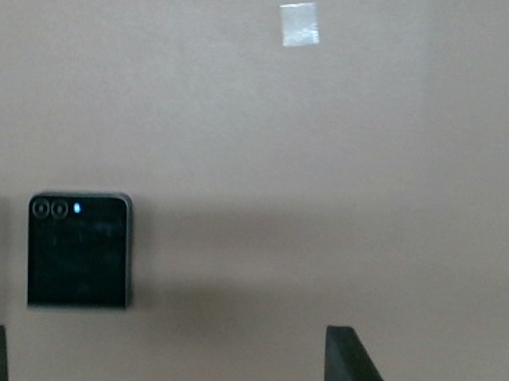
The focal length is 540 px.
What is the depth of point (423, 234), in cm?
38.8
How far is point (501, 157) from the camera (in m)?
0.385
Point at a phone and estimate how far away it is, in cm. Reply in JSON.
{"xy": [79, 230], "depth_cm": 38.0}
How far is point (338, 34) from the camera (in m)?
0.383
